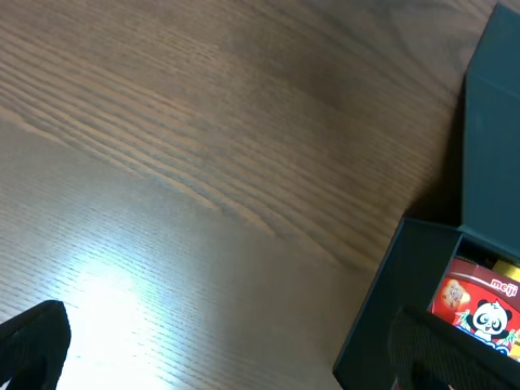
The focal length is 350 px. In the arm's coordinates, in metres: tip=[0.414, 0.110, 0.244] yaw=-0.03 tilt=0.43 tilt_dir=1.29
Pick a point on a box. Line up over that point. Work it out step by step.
Box: pixel (514, 228)
Where the gripper would land: (196, 219)
Error right in the image ~ 0.270 m
Error up in the image ~ -0.001 m
Image right, in the arm's axes = (cos(yaw), sin(yaw)) = (cos(-0.03), sin(-0.03)) = (1.000, -0.030)
Image up, in the arm's axes = (-sin(yaw), cos(yaw)) = (0.030, 1.000)
Move = error right * image right + error up * image up = 0.270 * (1.000, -0.030) + (-0.001) * (0.030, 1.000) = (0.270, -0.009) m
New position = tip + move = (0.414, 0.110) + (0.270, -0.009) = (0.684, 0.101) m
Length of the move = sqrt(0.270**2 + (-0.009)**2) = 0.270 m
Lined up to begin with (within 0.02 m)? 0.270 >= 0.02, so no
